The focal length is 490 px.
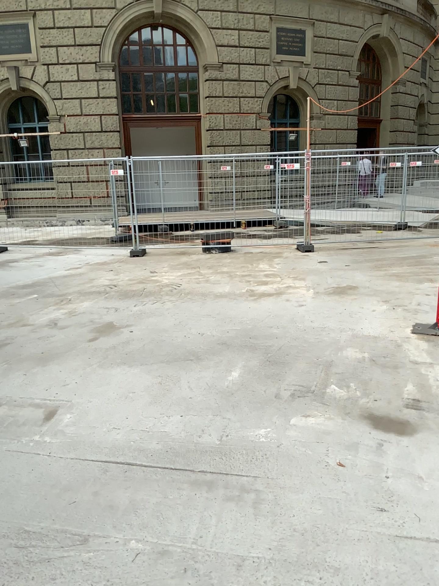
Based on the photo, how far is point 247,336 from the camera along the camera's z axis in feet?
14.9

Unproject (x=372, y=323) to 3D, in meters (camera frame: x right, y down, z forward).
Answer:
(1.53, 0.32, 4.88)

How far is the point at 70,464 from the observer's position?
2498 millimetres

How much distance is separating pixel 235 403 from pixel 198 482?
890mm

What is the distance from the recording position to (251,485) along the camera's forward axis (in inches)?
90.5

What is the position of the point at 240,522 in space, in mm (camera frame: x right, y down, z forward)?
(83, 979, 2061)

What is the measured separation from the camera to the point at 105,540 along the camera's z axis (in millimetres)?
1970

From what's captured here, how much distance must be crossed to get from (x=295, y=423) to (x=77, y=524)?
135 cm

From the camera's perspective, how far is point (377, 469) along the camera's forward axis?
2.42m

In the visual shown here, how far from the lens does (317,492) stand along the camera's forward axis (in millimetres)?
2238

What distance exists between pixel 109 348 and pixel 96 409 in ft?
3.99

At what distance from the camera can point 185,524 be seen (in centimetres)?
206

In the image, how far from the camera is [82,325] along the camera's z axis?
16.1 feet

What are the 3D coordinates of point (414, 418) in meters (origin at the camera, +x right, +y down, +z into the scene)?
(1.17, 0.77, 2.93)

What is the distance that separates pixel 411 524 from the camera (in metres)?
2.03

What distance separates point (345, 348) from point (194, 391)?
152 cm

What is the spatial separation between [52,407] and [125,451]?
79cm
